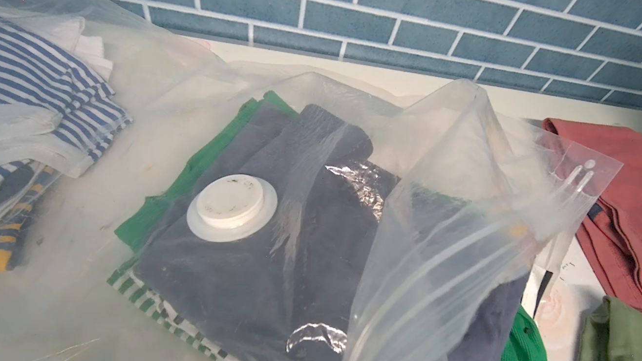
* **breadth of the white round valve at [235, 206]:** 6.6 cm
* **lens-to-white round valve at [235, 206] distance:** 23.7 cm
